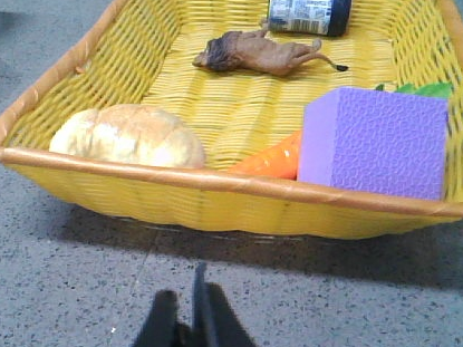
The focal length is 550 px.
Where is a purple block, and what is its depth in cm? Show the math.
Pixel: (377, 142)
Edge pixels: (303, 133), (444, 149)
Apparent span = sqrt((444 - 303)^2 + (149 - 133)^2) = 142 px
Actual span: about 7.8 cm
Depth = focal length * actual span / apparent span = 550 * 7.8 / 142 = 30.2 cm
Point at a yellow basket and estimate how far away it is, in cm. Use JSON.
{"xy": [407, 36], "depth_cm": 50.6}
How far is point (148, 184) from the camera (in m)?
0.29
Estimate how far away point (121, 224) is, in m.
0.36
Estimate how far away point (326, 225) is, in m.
0.30
